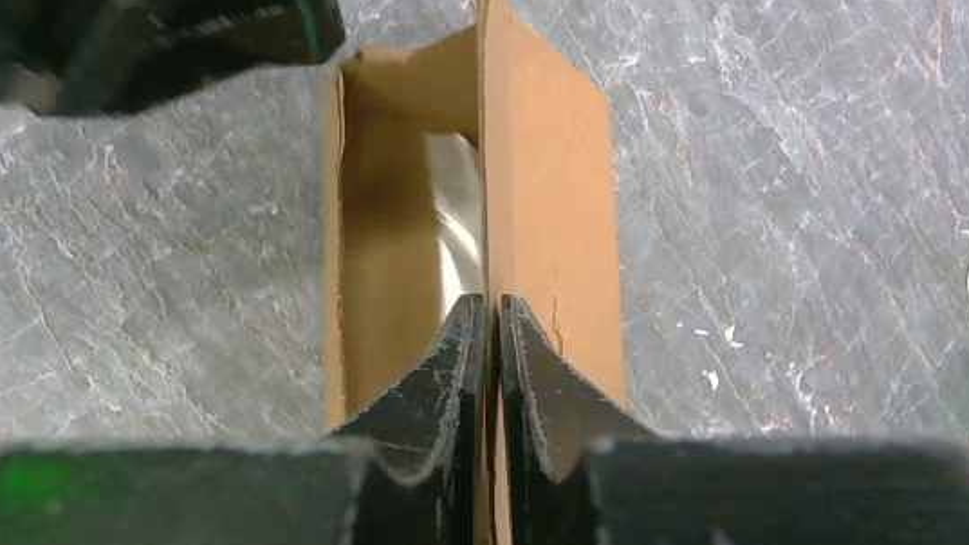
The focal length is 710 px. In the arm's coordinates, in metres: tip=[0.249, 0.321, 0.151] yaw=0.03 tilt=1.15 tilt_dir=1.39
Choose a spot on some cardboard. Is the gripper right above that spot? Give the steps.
Cardboard: pixel (372, 163)
Going straight down, the gripper lands at: (346, 347)
Offset right in the image ≈ 0.006 m
Offset up in the image ≈ 0.072 m
Image right, in the arm's axes = (cos(yaw), sin(yaw)) = (cos(0.03), sin(0.03)) = (1.000, 0.030)
Image up, in the arm's axes = (-sin(yaw), cos(yaw)) = (-0.030, 1.000)
Move = offset right × image right + offset up × image up = 0.006 × (1.000, 0.030) + 0.072 × (-0.030, 1.000) = (0.004, 0.072) m
Goal = tip + move = (0.249, 0.321) + (0.004, 0.072) = (0.253, 0.393) m
Length of the move = √(0.004² + 0.072²) = 0.072 m
Lined up (within 0.02 m)? 0.072 ≥ 0.02, so no
